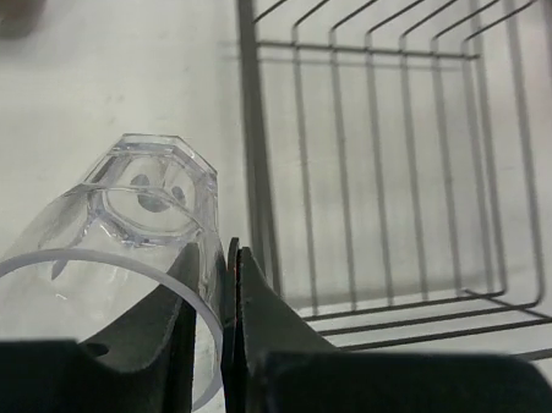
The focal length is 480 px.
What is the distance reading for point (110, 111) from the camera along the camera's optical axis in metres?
0.309

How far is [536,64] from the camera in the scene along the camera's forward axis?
1.492 ft

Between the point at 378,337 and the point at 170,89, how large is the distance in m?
0.239

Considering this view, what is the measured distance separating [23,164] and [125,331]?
0.245 metres

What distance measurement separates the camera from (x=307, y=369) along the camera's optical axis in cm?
3.3

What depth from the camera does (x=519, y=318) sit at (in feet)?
1.382

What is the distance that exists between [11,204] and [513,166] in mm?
402

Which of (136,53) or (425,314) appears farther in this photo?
(425,314)

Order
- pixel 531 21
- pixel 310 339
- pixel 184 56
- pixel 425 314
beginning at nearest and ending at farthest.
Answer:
pixel 310 339
pixel 184 56
pixel 425 314
pixel 531 21

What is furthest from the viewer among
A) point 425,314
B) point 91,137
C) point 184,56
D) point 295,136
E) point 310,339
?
point 425,314

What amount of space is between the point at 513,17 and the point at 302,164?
261 mm

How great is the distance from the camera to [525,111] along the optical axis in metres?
0.444

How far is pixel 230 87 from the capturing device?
0.341 m

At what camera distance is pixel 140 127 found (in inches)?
12.39

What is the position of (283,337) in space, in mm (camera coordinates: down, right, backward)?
(22, 1, -81)

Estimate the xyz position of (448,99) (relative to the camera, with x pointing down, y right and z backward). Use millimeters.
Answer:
(-91, 145, -413)

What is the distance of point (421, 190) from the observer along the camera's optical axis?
0.395 m

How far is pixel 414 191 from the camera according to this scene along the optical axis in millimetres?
392

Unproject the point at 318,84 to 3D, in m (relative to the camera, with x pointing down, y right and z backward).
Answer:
(-0.093, 0.032, -0.367)

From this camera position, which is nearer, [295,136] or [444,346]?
[295,136]

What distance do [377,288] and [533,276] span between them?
15.8 cm

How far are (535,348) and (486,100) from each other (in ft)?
0.717

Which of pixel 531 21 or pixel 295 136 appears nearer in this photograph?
pixel 295 136
